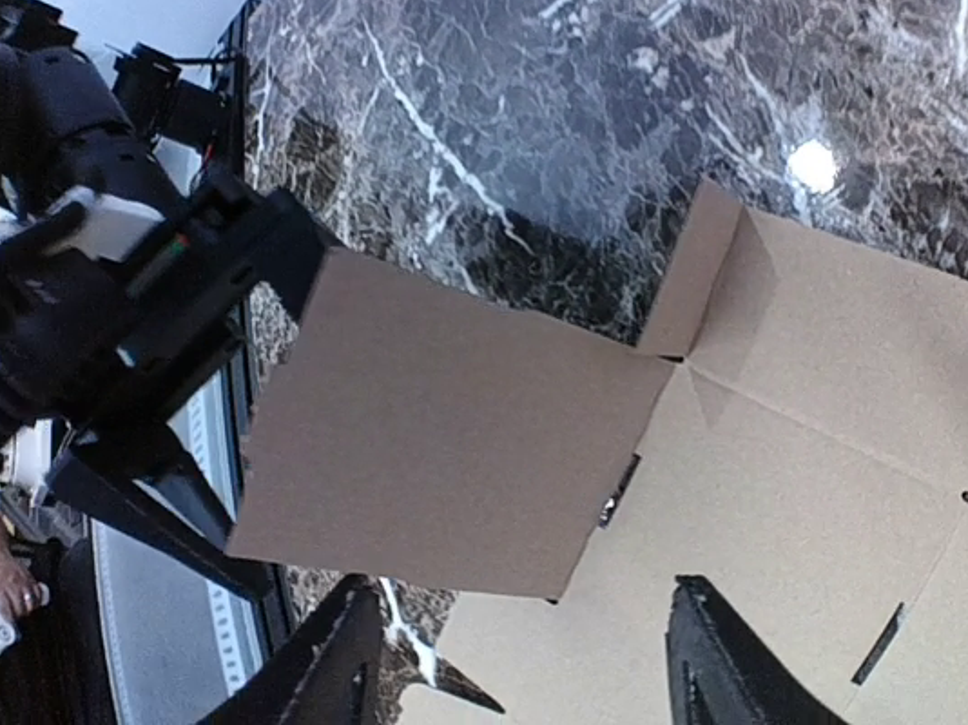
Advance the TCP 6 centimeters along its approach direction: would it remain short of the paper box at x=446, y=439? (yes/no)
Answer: Yes.
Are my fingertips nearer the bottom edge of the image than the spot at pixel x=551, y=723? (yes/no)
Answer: No.
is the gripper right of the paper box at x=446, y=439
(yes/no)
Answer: Yes.
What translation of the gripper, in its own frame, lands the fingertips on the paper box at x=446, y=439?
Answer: 2.3 centimeters left / 2.8 centimeters down / 7.9 centimeters forward.
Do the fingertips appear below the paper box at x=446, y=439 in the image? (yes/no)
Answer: Yes.
